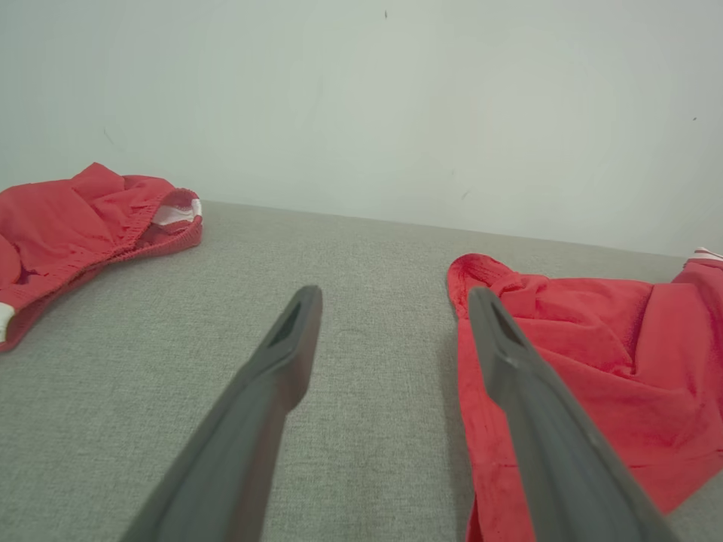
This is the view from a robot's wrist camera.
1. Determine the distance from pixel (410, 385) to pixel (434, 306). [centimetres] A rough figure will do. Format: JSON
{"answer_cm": 9}
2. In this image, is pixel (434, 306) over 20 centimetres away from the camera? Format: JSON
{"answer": true}
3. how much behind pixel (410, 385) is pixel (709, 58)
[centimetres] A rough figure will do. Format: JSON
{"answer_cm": 33}
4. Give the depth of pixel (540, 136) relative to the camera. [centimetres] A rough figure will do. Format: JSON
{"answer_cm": 61}
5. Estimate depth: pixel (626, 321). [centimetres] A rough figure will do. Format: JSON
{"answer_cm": 29}
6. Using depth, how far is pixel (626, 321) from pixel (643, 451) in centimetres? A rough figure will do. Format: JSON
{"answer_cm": 13}
